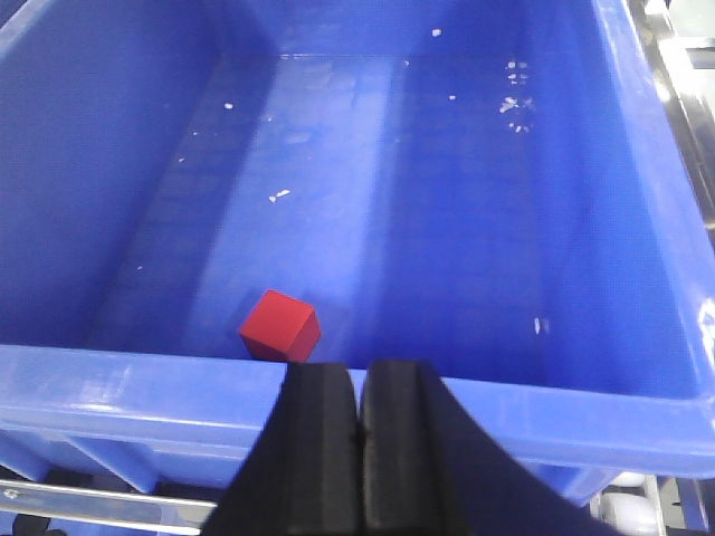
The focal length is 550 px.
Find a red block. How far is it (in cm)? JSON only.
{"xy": [279, 326], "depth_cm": 33.4}
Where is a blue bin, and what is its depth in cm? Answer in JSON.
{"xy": [626, 420], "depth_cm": 15.9}
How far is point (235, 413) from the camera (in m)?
0.167
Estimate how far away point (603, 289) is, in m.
0.257
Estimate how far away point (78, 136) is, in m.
0.374
